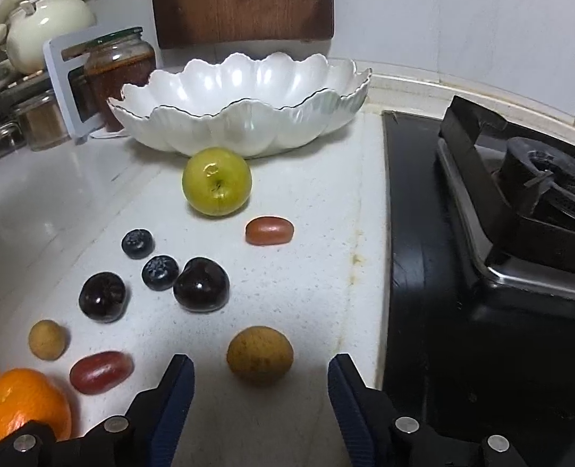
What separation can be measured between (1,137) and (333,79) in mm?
576

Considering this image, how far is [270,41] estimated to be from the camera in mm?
429

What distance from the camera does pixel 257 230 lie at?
201mm

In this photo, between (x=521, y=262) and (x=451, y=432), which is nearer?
(x=451, y=432)

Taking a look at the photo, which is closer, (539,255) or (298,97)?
(539,255)

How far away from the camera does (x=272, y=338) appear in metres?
0.129

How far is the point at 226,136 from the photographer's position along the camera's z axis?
0.813ft

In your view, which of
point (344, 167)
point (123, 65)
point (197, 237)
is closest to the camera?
point (197, 237)

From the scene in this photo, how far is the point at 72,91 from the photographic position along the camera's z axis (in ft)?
1.158

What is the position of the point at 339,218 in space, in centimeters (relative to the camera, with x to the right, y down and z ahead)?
(3.6, -1.1, 22.6)

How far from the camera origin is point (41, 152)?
1.352 feet

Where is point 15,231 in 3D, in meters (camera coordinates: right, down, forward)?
(-0.263, -0.011, 0.240)

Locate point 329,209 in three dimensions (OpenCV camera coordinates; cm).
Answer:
(3.0, -1.7, 23.4)

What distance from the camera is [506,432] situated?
0.330ft

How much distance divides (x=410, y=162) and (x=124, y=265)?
0.838 feet

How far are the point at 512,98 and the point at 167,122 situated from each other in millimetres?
475

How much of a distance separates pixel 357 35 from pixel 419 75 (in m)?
0.104

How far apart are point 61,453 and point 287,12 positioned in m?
0.479

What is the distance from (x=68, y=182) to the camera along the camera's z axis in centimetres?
30.5

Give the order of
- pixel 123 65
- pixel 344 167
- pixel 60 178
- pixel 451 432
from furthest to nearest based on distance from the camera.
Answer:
pixel 123 65
pixel 60 178
pixel 344 167
pixel 451 432

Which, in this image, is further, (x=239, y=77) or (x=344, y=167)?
(x=239, y=77)

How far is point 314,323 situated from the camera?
0.159 m

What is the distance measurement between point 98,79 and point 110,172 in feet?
0.515
